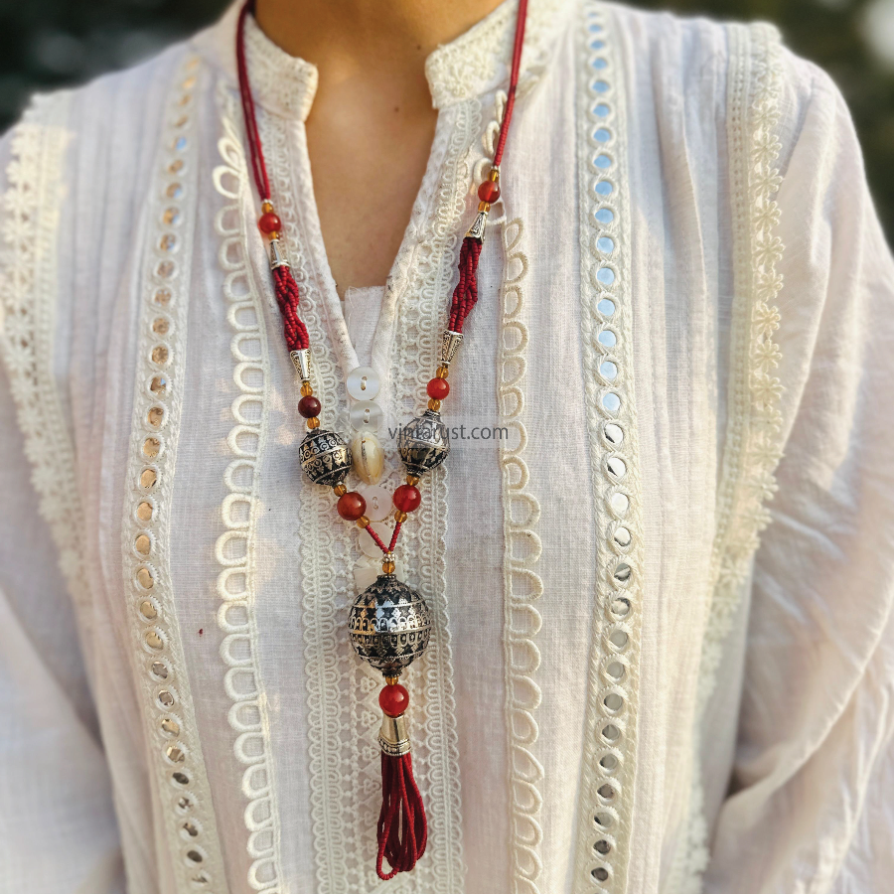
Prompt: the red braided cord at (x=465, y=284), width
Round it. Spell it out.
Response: One centimetre

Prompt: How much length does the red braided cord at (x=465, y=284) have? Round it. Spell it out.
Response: Four centimetres

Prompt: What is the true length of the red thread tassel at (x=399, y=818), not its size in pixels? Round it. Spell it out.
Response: Five centimetres

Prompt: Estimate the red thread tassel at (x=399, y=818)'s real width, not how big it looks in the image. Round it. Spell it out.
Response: Two centimetres

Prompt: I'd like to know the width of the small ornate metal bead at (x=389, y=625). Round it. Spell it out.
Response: Four centimetres

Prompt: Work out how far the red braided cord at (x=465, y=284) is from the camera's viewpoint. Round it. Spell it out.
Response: Fifty-four centimetres

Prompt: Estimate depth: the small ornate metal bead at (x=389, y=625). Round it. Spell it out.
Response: Fifty centimetres

